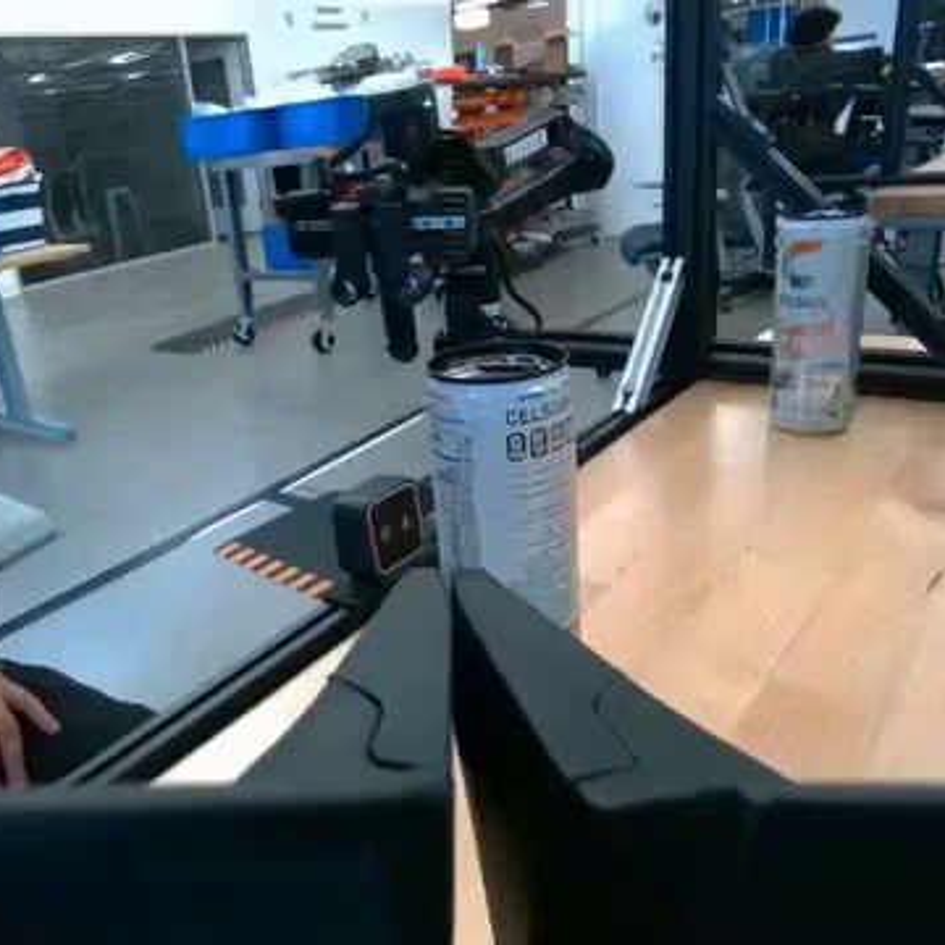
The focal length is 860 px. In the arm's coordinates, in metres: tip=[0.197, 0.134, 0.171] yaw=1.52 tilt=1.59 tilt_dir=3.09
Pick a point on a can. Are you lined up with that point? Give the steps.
Can: at (502, 408)
Spot straight below the gripper: below the picture
Offset right in the picture ≈ 0.040 m
Offset up in the picture ≈ 0.201 m
Picture right, in the arm's axes = (cos(yaw), sin(yaw)) = (cos(1.52), sin(1.52)) = (0.051, 0.999)
Picture up, in the arm's axes = (-sin(yaw), cos(yaw)) = (-0.999, 0.051)
Move = offset right × picture right + offset up × picture up = 0.040 × (0.051, 0.999) + 0.201 × (-0.999, 0.051) = (-0.199, 0.050) m
Target = tip + move = (0.197, 0.134) + (-0.199, 0.050) = (-0.002, 0.184) m
Distance to move = √((-0.199)² + 0.050²) = 0.205 m
Lined up (within 0.02 m)? 0.205 ≥ 0.02, so no
